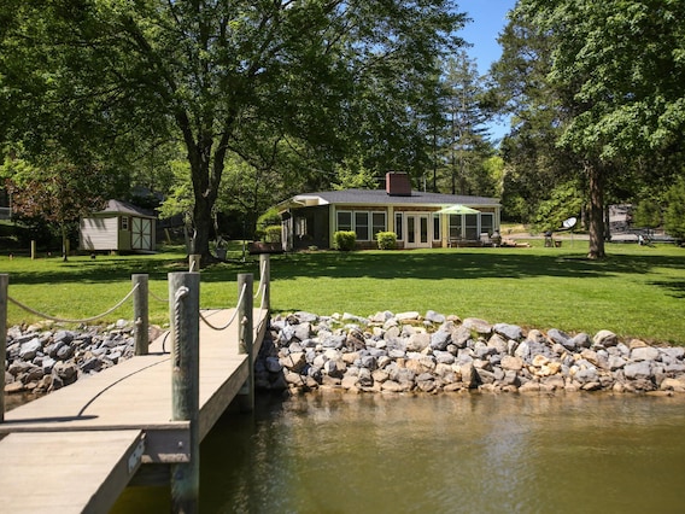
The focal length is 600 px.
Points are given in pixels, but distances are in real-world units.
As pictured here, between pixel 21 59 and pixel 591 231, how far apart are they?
20.1 metres

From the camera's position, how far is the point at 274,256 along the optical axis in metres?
24.9

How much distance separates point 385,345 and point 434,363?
0.90 meters

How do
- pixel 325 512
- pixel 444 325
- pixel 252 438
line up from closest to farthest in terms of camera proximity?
pixel 325 512 < pixel 252 438 < pixel 444 325

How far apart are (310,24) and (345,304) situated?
949 cm

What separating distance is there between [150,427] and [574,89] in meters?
21.5

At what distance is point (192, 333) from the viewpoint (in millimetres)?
4155

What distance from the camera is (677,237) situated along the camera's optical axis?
33.8 metres

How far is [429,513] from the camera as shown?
487 centimetres

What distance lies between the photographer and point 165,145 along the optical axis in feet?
84.8

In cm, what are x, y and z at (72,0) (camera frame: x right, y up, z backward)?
(-723, 688, -1604)

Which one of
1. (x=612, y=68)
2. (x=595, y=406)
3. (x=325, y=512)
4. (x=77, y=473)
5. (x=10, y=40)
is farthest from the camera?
(x=10, y=40)

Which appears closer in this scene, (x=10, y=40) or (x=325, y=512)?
(x=325, y=512)

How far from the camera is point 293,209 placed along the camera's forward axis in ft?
111

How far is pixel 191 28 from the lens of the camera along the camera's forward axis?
1653 cm

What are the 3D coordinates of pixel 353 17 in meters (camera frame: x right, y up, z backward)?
(0.37, 7.82, -19.48)

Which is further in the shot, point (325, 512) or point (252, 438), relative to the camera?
point (252, 438)

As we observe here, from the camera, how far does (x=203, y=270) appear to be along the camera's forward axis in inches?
704

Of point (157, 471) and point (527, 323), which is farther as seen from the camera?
point (527, 323)

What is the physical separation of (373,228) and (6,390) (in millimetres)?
24063

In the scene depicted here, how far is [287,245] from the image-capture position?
33769 millimetres

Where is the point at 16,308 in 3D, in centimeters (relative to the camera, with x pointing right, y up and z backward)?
(-628, -99, -1151)

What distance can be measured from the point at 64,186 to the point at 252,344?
1925 cm
